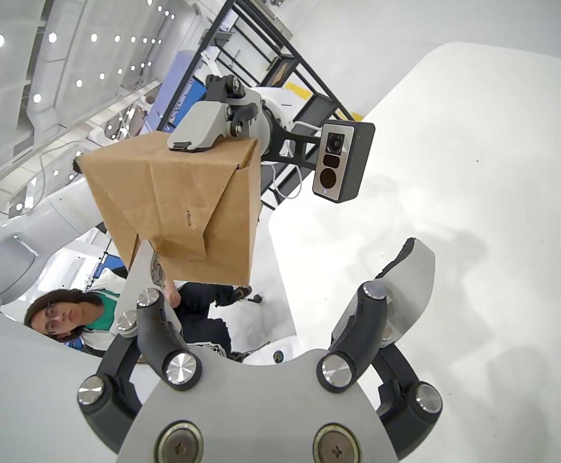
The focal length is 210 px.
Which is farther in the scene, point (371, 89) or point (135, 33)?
point (135, 33)

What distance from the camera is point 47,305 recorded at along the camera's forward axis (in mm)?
855

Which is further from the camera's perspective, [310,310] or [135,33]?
[135,33]

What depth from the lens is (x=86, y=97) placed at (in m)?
4.430

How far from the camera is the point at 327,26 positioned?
268.6 cm

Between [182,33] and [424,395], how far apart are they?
6.991 m

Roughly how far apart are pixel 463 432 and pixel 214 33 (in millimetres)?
1393

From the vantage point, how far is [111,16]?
3.755 m

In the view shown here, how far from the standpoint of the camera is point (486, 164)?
10.59 inches

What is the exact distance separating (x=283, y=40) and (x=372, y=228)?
102.8 centimetres

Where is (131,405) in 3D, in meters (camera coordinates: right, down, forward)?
(-0.045, 0.060, 0.066)

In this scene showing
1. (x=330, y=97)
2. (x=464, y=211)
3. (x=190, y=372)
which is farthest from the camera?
(x=330, y=97)

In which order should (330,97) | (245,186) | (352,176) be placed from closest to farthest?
1. (245,186)
2. (352,176)
3. (330,97)

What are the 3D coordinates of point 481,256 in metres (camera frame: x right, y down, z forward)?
(0.270, 0.040, 0.242)

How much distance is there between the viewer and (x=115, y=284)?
1.079m

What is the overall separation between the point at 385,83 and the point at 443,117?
1.516 meters

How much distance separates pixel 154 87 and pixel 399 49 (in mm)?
5830

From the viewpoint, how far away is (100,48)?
4.006 metres

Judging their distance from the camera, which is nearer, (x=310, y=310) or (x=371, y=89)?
(x=310, y=310)

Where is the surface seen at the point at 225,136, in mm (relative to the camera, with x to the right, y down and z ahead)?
(-29, -58, 139)

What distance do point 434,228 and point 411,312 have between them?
0.979 ft

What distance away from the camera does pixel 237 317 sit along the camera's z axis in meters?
1.780

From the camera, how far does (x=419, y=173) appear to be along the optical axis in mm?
346
